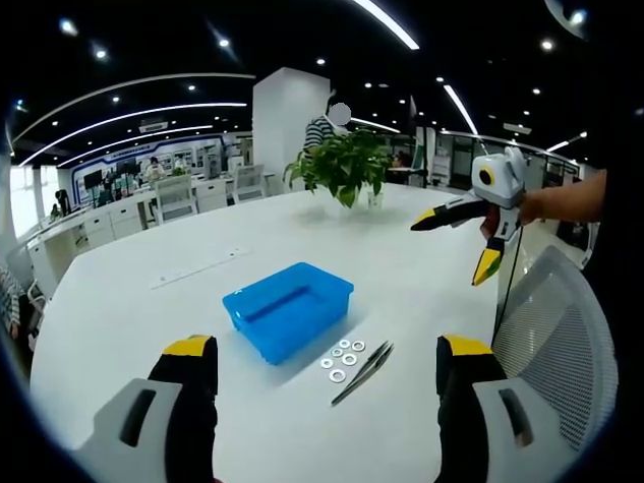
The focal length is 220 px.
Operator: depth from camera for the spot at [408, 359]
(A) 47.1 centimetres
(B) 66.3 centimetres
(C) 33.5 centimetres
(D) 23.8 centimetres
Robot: D
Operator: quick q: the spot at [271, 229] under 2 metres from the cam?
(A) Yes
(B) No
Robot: A
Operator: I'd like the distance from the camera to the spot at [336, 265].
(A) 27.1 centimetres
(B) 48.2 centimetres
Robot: B
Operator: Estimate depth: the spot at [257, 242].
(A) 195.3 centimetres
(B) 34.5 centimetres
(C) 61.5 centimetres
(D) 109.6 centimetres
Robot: C
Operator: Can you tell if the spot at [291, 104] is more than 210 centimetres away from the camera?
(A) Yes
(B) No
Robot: A
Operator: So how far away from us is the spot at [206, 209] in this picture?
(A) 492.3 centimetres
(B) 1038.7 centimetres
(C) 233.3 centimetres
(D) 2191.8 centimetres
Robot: C
